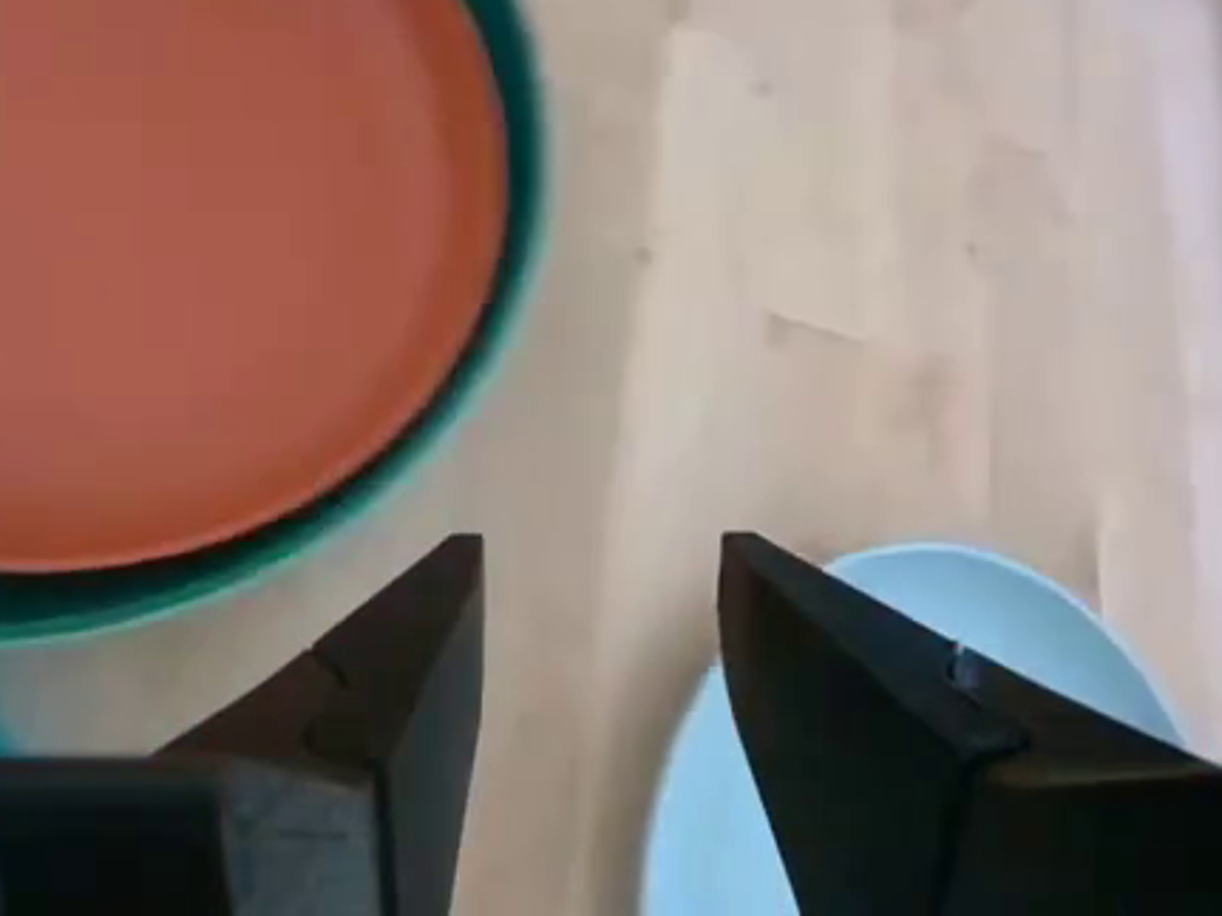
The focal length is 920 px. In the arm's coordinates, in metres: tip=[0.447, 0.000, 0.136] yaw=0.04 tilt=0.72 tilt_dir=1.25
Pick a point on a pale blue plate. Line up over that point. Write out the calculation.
Pale blue plate: at (962, 611)
Where the gripper would land: (397, 639)
Offset right in the image ≈ 0.179 m
Offset up in the image ≈ 0.012 m
Image right, in the arm's axes = (cos(yaw), sin(yaw)) = (cos(0.04), sin(0.04)) = (0.999, 0.040)
Image up, in the arm's axes = (-sin(yaw), cos(yaw)) = (-0.040, 0.999)
Move = offset right * image right + offset up * image up = 0.179 * (0.999, 0.040) + 0.012 * (-0.040, 0.999) = (0.178, 0.019) m
Goal = tip + move = (0.447, 0.000) + (0.178, 0.019) = (0.625, 0.019) m
Length of the move = sqrt(0.178^2 + 0.019^2) = 0.179 m
Lined up already (within 0.02 m)? 0.179 >= 0.02, so no
